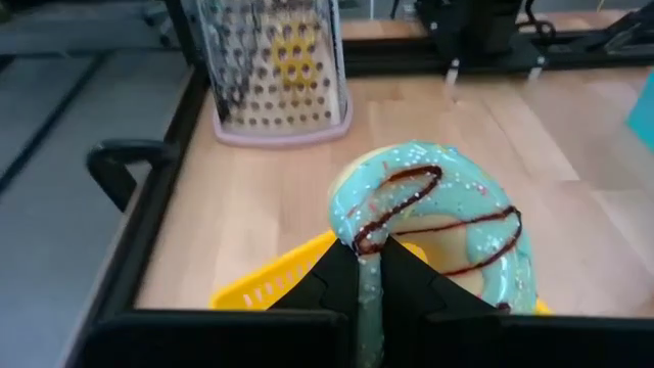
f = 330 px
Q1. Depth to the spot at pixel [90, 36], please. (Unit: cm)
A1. 232.8

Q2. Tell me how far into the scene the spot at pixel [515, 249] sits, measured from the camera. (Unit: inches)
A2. 4.0

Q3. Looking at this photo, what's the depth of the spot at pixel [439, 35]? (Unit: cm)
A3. 44.3

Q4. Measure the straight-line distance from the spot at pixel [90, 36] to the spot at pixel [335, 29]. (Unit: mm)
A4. 2817

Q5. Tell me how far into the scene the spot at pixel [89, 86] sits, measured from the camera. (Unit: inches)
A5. 75.0

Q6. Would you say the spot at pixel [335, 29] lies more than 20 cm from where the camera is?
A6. yes

